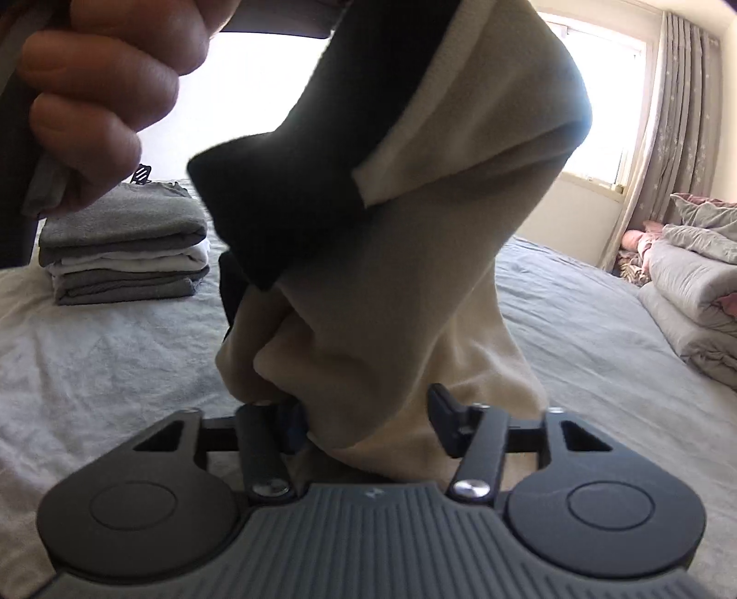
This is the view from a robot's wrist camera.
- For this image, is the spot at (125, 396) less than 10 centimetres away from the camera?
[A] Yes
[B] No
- B
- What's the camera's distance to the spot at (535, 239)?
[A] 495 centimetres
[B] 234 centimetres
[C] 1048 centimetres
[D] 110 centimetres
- B
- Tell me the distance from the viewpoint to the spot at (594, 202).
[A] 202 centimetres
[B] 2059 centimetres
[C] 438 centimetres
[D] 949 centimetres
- A
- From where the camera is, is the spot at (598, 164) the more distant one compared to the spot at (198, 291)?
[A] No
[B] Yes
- B
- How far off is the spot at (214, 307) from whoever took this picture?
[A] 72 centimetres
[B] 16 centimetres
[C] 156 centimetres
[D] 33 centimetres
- D
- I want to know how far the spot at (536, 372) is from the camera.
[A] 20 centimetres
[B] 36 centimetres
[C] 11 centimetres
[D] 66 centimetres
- B
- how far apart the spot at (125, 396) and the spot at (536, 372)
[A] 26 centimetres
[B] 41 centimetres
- B
